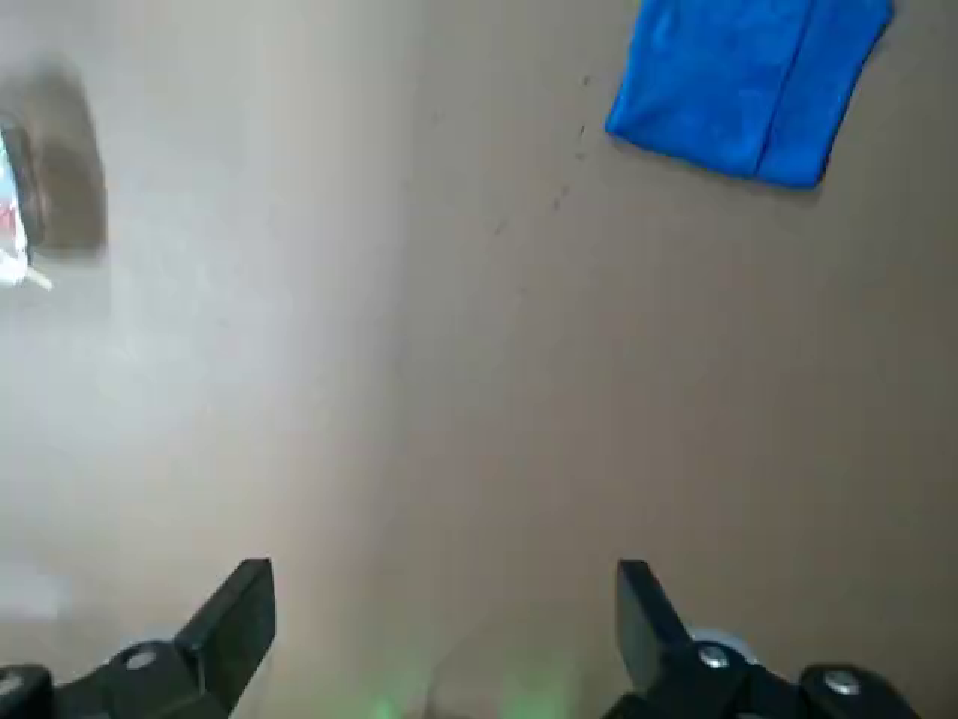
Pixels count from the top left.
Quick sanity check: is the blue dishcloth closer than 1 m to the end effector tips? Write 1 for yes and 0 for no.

1

